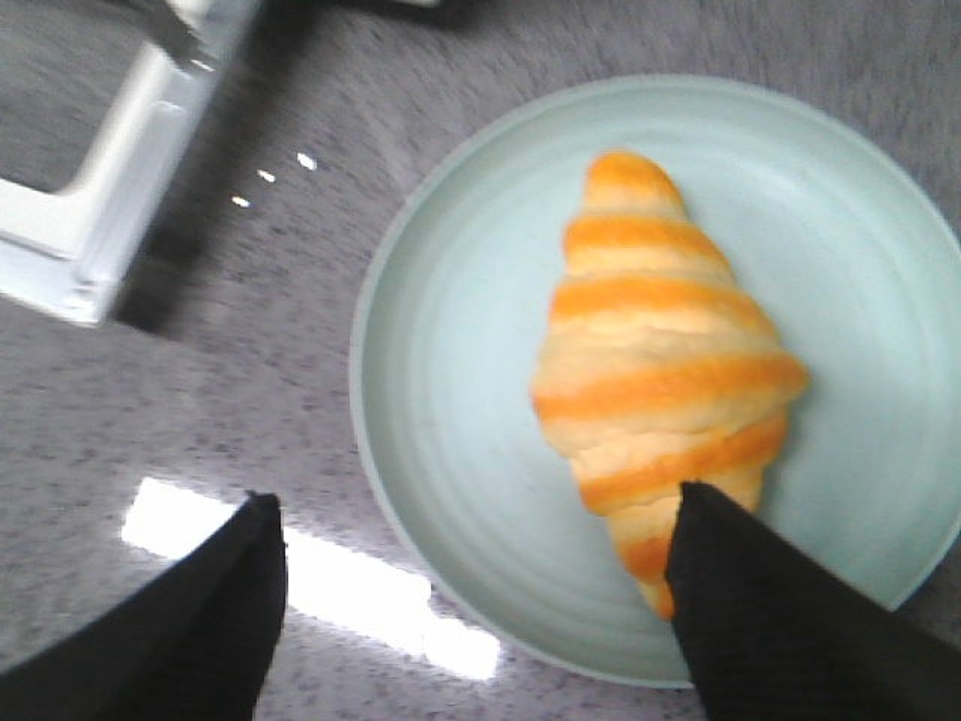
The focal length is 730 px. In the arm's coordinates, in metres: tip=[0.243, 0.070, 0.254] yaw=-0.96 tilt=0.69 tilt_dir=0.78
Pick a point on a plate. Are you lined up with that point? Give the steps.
Plate: at (829, 233)
Where the gripper would land if it went straight down: (547, 562)
Offset right in the picture ≈ 0.105 m
Offset up in the picture ≈ 0.107 m
Picture right, in the arm's axes = (cos(yaw), sin(yaw)) = (cos(-0.96), sin(-0.96)) = (0.574, -0.819)
Picture up, in the arm's axes = (-sin(yaw), cos(yaw)) = (0.819, 0.574)
Move = offset right · picture right + offset up · picture up = 0.105 · (0.574, -0.819) + 0.107 · (0.819, 0.574) = (0.148, -0.025) m
Goal = tip + move = (0.243, 0.070) + (0.148, -0.025) = (0.391, 0.045) m
Length of the move = √(0.148² + (-0.025)²) = 0.150 m
Lined up (within 0.02 m)? 0.150 ≥ 0.02, so no
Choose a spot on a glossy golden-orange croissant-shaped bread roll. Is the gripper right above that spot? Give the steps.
Glossy golden-orange croissant-shaped bread roll: at (665, 383)
Where the gripper would land if it went straight down: (547, 562)
Offset right in the picture ≈ 0.041 m
Offset up in the picture ≈ 0.048 m
Picture right, in the arm's axes = (cos(yaw), sin(yaw)) = (cos(-0.96), sin(-0.96)) = (0.574, -0.819)
Picture up, in the arm's axes = (-sin(yaw), cos(yaw)) = (0.819, 0.574)
Move = offset right · picture right + offset up · picture up = 0.041 · (0.574, -0.819) + 0.048 · (0.819, 0.574) = (0.063, -0.006) m
Goal = tip + move = (0.243, 0.070) + (0.063, -0.006) = (0.306, 0.064) m
Length of the move = √(0.063² + (-0.006)²) = 0.063 m
Lined up (within 0.02 m)? 0.063 ≥ 0.02, so no
